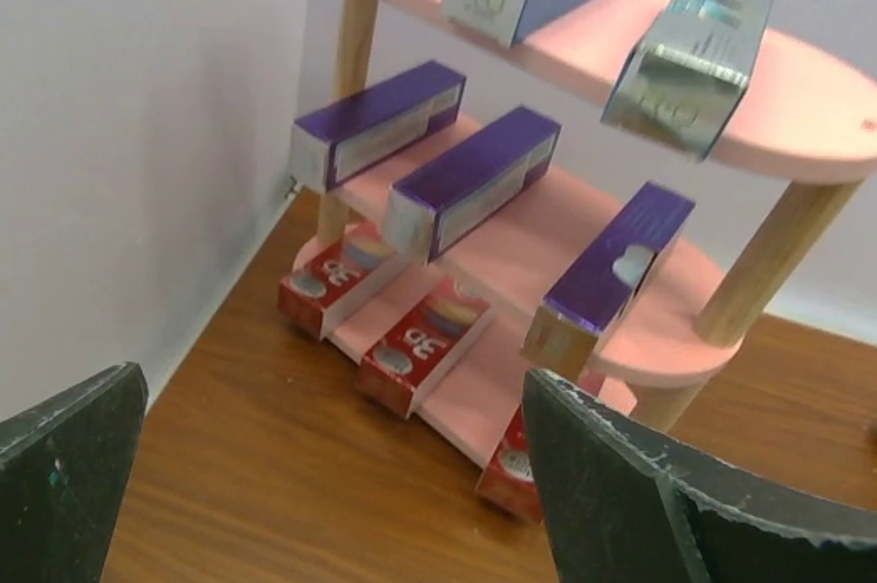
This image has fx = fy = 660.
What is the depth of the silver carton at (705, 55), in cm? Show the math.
Actual size ≈ 4.6 cm
Edges: (649, 30), (750, 76)
Size in the image = √((750 − 649)² + (76 − 30)²) = 111 px
Depth = focal length × actual size / size in the image = 660 × 4.6 / 111 = 27.4 cm
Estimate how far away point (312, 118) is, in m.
0.50
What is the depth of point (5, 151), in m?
0.37
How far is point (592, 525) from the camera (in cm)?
10.4
